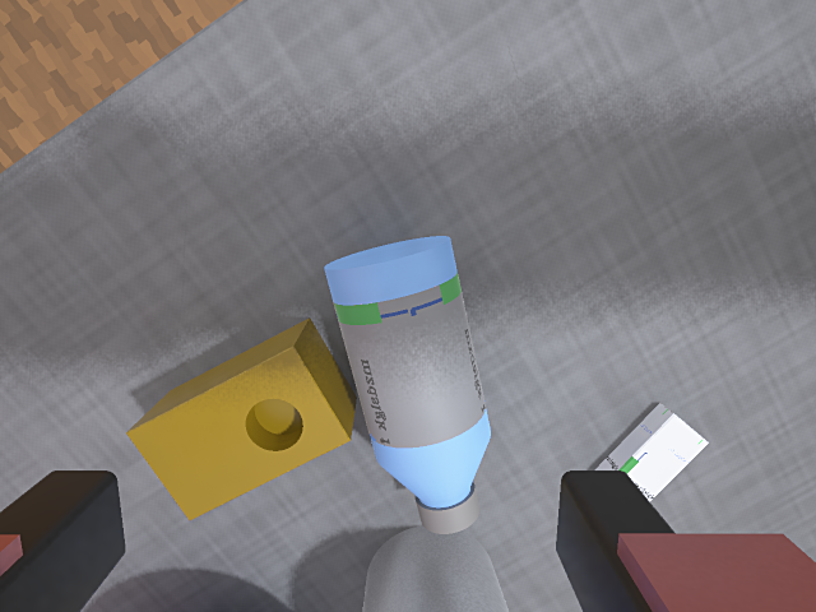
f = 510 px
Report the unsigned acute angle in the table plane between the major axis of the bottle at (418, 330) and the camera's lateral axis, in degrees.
77°

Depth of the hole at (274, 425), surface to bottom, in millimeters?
15mm

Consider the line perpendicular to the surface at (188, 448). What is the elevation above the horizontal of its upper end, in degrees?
90°

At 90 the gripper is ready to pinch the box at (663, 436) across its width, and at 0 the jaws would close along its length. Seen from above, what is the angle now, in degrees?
51°

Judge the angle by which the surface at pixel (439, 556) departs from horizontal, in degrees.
87°

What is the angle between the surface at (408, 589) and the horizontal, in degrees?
87°

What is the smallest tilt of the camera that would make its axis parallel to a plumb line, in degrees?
13°

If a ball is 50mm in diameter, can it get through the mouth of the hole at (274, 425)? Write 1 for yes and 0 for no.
0

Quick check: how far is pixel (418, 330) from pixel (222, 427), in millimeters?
95mm

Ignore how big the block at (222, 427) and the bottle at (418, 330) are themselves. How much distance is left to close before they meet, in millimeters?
6mm

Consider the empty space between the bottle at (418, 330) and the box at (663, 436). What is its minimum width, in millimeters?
65mm

